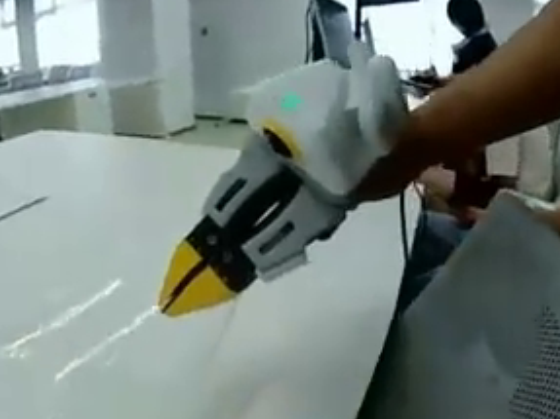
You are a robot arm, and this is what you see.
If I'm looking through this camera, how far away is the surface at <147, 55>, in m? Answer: 3.787 m from the camera.
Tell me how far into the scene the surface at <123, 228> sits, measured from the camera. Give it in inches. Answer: Maybe 21.4 in.
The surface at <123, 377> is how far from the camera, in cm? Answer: Approximately 29.0 cm.
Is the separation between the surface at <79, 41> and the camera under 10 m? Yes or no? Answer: yes
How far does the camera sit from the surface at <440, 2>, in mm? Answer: Somewhere near 3711 mm.
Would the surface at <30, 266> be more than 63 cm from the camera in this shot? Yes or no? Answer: no
